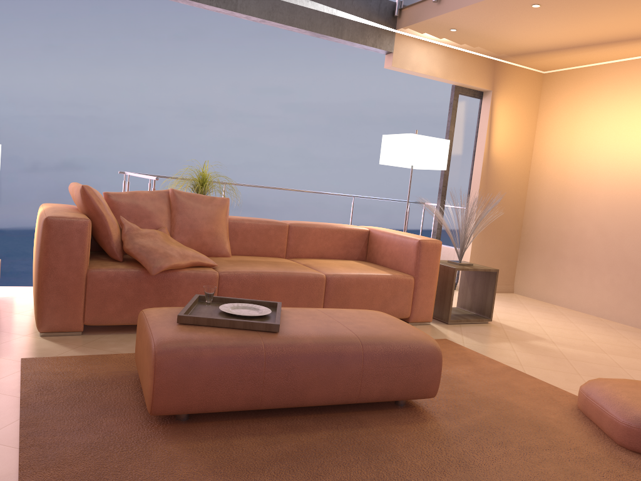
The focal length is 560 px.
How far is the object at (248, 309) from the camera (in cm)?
255.2
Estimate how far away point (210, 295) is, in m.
2.58
